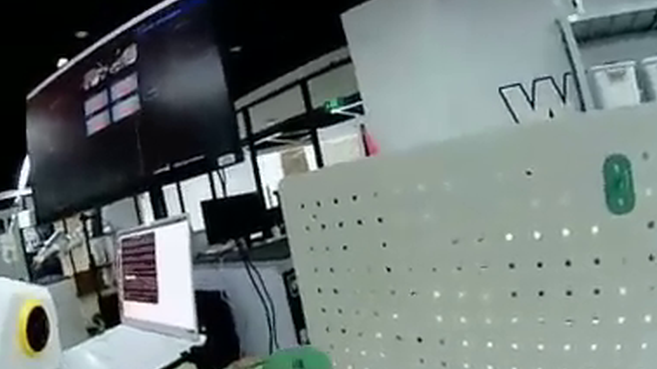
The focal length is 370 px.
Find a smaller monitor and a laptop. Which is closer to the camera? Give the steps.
Smaller monitor: at (235, 216), depth ≈ 284.6 cm
Laptop: at (108, 364), depth ≈ 61.7 cm
Comparison: 61.7 < 284.6
Answer: laptop
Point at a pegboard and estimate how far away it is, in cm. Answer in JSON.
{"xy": [548, 335], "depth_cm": 25.8}
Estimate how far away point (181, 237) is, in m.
0.70
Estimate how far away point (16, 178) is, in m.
4.38
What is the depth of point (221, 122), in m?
0.57
